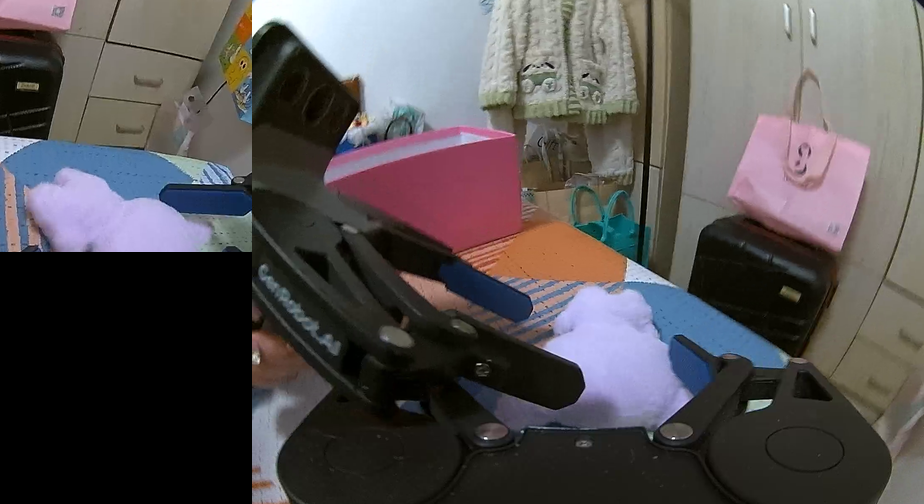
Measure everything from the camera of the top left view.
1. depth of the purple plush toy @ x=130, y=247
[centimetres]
16.8
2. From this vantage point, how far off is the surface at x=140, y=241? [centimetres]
17.1
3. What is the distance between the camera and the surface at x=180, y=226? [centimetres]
19.3
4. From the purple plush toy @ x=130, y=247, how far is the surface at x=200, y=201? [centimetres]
5.7
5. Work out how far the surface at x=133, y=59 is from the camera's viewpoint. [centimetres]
105.0
